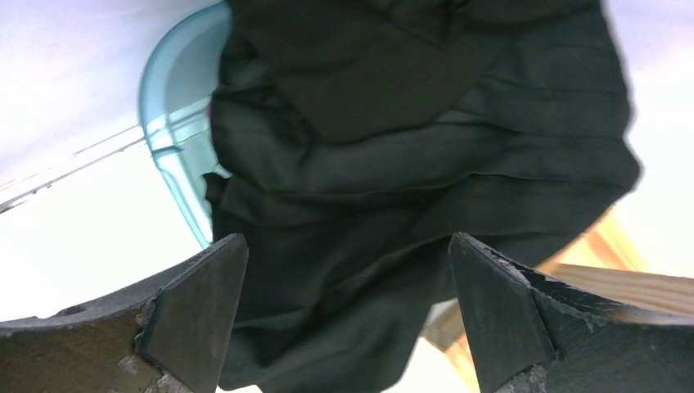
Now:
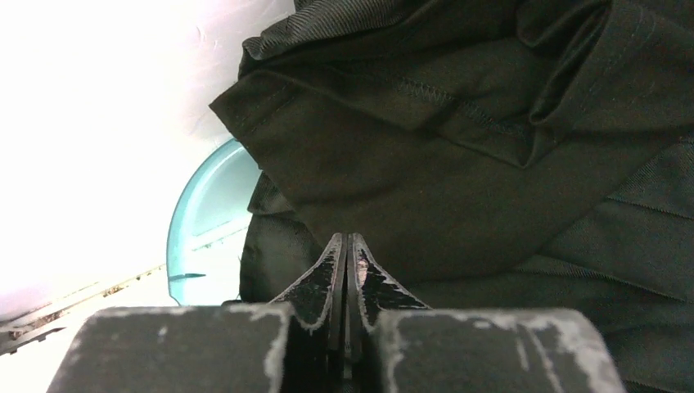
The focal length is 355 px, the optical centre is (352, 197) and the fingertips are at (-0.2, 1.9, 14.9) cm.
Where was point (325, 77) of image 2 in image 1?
out of view
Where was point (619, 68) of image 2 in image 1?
out of view
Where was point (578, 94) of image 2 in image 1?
out of view
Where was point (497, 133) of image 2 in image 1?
[425, 21]
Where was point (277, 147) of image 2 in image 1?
[267, 17]
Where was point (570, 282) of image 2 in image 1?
[469, 127]
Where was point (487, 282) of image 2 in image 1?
[419, 132]
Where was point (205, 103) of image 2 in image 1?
out of view
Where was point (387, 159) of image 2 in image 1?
[351, 35]
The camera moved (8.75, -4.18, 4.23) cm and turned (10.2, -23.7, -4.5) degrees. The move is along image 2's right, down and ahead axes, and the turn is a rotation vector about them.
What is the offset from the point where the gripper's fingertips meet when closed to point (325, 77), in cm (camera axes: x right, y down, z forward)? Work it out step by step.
Same point in image 1: out of view, so can't triangulate
Depth by eye ≈ 16.2 cm
Right of the camera = (x − centre x) × depth ÷ focal length = (325 − 352) × 16.2 ÷ 355 = -1.2 cm
Down from the camera = (y − centre y) × depth ÷ focal length = (77 − 197) × 16.2 ÷ 355 = -5.5 cm
From the fingertips = (right, down, depth) − fingertips = (-1.2, -5.5, 16.2) − (-0.2, 1.9, 14.9) = (-1.0, -7.4, 1.3) cm
If I closed now, would that point be between the fingertips? no
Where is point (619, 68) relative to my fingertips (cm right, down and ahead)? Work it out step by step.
Same point in image 1: out of view, so can't triangulate
Depth by eye ≈ 14.1 cm
Right of the camera ≈ 10.8 cm
Down from the camera ≈ -5.2 cm
From the fingertips = (right, down, depth) − fingertips = (10.8, -5.2, 14.1) − (-0.2, 1.9, 14.9) = (11.0, -7.1, -0.8) cm
If I closed now, would that point be between the fingertips? no
